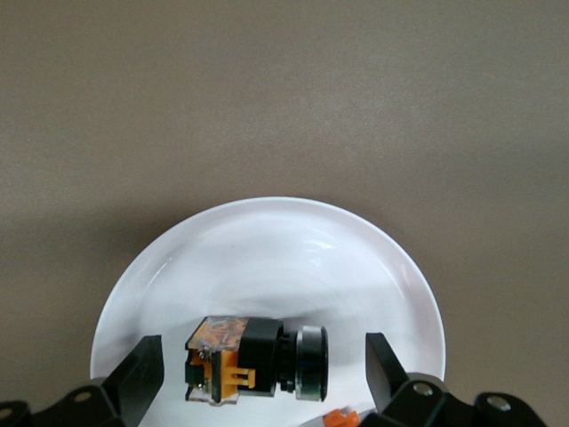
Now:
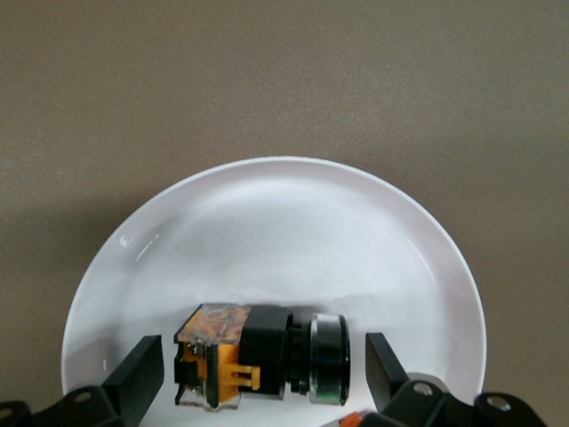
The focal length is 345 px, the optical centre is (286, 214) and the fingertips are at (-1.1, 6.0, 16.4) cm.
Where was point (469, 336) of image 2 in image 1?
[432, 344]
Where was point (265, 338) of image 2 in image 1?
[260, 346]
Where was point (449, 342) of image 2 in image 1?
[415, 348]
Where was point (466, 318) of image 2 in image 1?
[429, 329]
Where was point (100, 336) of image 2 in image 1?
[122, 344]
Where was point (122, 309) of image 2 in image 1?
[140, 320]
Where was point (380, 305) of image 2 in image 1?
[357, 317]
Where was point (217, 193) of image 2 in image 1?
[220, 224]
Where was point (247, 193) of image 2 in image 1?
[246, 224]
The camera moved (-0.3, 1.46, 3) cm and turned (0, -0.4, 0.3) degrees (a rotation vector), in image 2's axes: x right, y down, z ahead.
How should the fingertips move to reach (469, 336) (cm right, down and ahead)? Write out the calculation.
Match in image 1: (432, 344)
Lens distortion: small
Corrected for the turn = (432, 344) rotated by (0, 0.4, -0.3) degrees = (436, 344)
Shift in x = 436 - 469 = -33 px
Pixels from centre = 436 - 286 = 150 px
Depth = (focal length × move right - pixels from centre × move ahead) / shift = (345 × (-0.3) - 150 × 3) / (-33) = (-103.5 - 450) / (-33) = -553.5 / (-33) = 16.8 cm
Right of the camera = (x - centre x) × depth / focal length = (469 - 286) × 16.8 / 345 = 8.9 cm
Down from the camera = (y - centre y) × depth / focal length = (336 - 214) × 16.8 / 345 = 5.9 cm
From the fingertips = (right, down, depth) - fingertips = (8.9, 5.9, 16.8) - (-1.1, 6.0, 16.4) = (10.0, -0.1, 0.4) cm
Would the fingertips close on that exact spot? no
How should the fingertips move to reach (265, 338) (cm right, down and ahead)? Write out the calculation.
Match in image 1: (260, 346)
Lens distortion: small
Corrected for the turn = (260, 346) rotated by (0, 0.4, -0.3) degrees = (263, 346)
Shift in y = 346 - 338 = 8 px, too small to triangulate
Depth ≈ 13.2 cm
Right of the camera = (x - centre x) × depth / focal length = (265 - 286) × 13.2 / 345 = -0.8 cm
Down from the camera = (y - centre y) × depth / focal length = (338 - 214) × 13.2 / 345 = 4.7 cm
From the fingertips = (right, down, depth) - fingertips = (-0.8, 4.7, 13.2) - (-1.1, 6.0, 16.4) = (0.3, -1.3, -3.2) cm
Would the fingertips close on that exact spot? maybe
